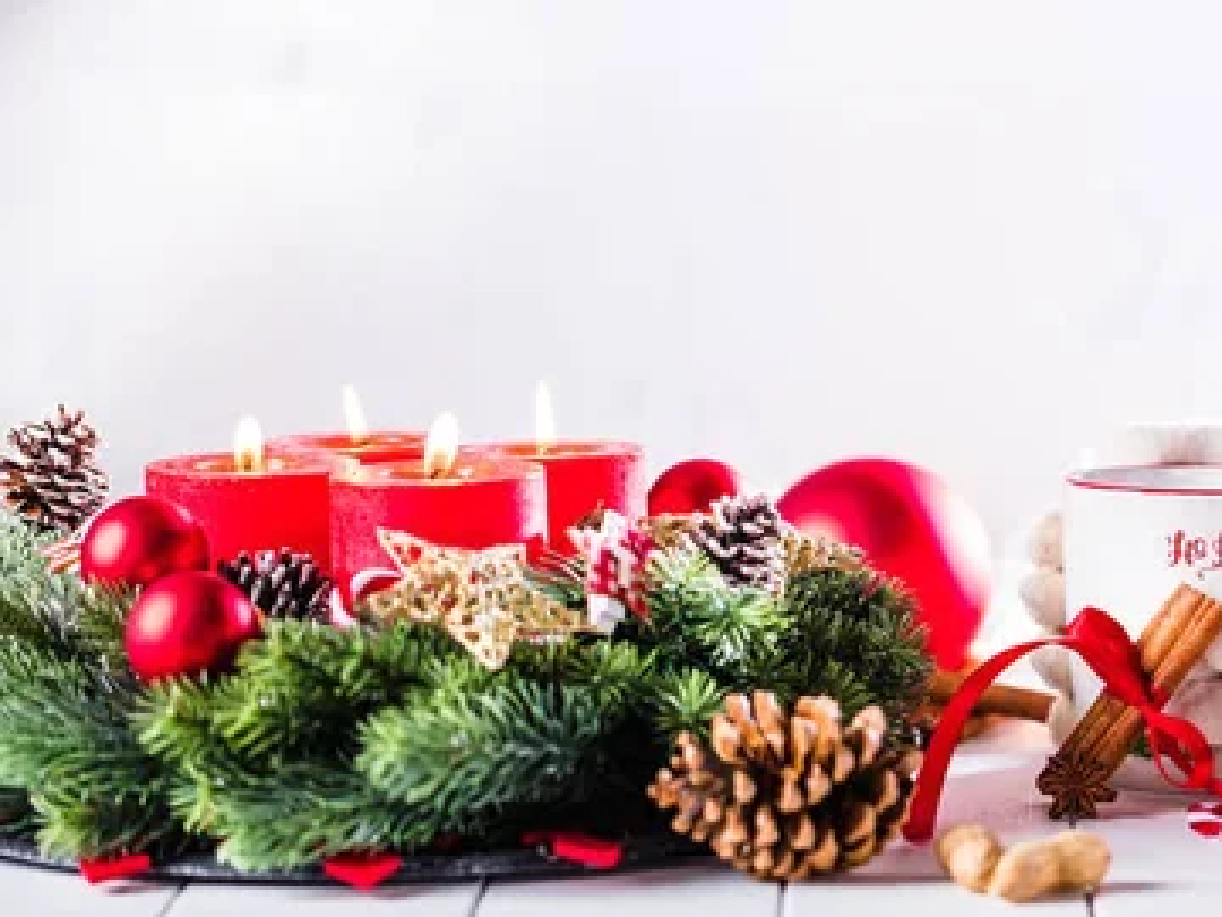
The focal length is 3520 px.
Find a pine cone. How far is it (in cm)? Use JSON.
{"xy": [789, 786], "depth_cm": 97.2}
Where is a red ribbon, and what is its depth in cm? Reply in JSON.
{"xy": [1159, 725], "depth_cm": 106.2}
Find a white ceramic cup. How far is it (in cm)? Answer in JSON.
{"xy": [1210, 538], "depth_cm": 108.2}
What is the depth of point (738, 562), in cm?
105.1
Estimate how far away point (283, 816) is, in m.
0.96
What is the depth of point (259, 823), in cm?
96.2
